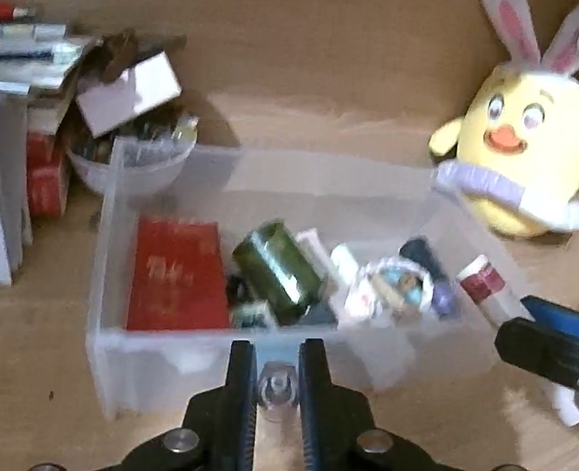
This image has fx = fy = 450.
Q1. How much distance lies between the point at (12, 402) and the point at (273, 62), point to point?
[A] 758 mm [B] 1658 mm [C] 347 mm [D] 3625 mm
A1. C

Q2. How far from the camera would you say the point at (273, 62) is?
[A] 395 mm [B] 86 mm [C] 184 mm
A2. A

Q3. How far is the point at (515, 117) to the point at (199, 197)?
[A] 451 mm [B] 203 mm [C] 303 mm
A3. C

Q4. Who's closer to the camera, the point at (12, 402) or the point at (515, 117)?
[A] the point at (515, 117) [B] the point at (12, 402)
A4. B

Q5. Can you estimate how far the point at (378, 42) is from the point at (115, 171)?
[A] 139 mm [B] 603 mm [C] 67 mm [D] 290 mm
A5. D

